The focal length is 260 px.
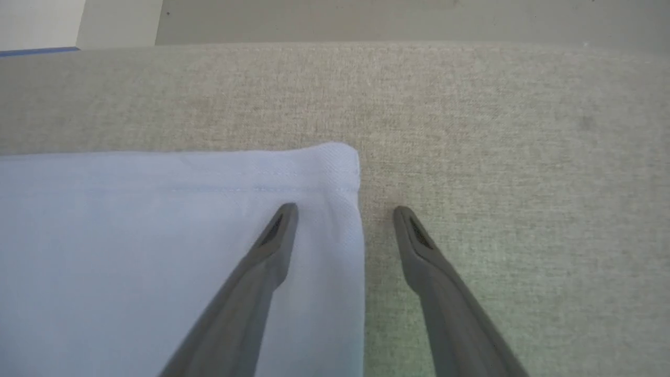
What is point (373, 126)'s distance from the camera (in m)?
0.141

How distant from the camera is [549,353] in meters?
0.115

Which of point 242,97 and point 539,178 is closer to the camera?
point 539,178

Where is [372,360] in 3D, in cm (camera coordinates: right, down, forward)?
(1.8, 8.4, 12.4)

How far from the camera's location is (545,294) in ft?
0.391

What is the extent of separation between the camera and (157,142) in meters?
0.157

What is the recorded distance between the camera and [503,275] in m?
0.121

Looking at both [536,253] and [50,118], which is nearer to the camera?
[536,253]

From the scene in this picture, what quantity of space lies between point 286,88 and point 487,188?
0.398 ft

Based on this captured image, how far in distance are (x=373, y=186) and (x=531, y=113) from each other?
96mm

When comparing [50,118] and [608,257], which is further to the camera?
[50,118]

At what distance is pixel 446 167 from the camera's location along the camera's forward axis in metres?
0.133

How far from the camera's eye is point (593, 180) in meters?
0.129

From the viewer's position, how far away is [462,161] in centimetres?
13.4

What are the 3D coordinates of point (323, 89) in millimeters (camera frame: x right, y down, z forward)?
(-7, -55, 147)

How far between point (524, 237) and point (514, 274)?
18mm

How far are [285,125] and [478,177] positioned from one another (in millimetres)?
106

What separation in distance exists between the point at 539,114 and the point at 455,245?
87 mm

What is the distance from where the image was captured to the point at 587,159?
13.2 cm

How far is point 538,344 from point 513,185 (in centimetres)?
7.5

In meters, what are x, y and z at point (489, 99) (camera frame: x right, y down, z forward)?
(0.085, -0.048, 0.141)
